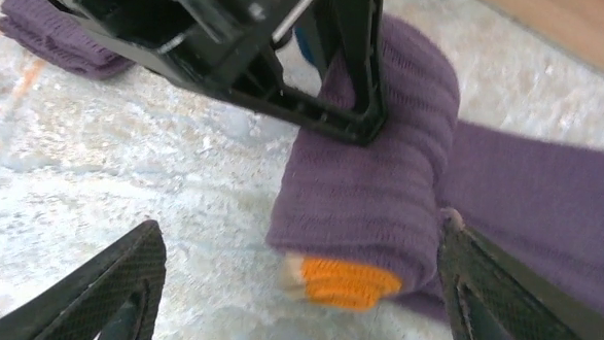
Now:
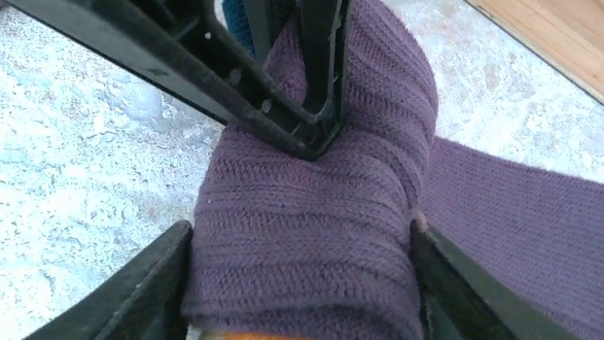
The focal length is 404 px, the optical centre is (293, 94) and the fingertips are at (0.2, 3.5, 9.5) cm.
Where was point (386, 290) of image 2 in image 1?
[410, 236]
